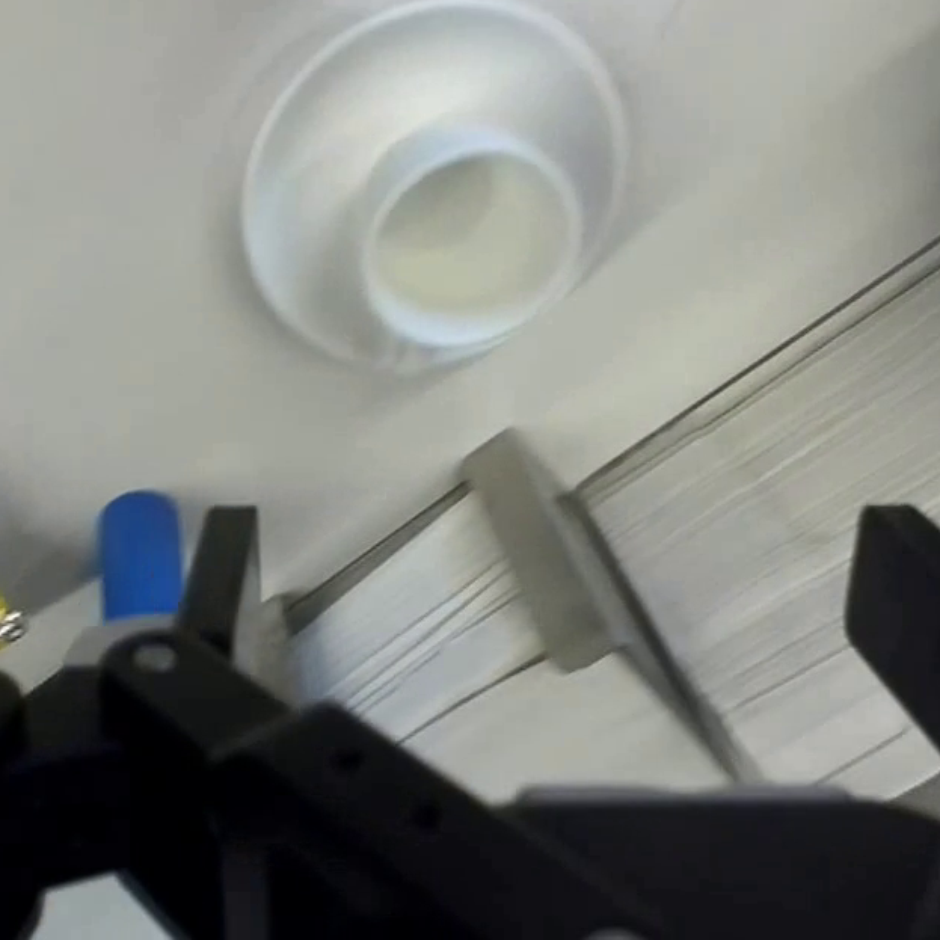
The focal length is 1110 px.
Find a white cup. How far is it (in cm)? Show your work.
Location: (471, 205)
Opposite edges: (471, 127), (471, 346)
Size in pixels = 346 - 127 = 219 px
Real size: about 6.4 cm
Depth = focal length * real size / size in pixels = 1110 * 6.4 / 219 = 32.4 cm
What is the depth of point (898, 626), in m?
0.15
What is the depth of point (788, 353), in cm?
43.4
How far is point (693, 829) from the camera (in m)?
0.09
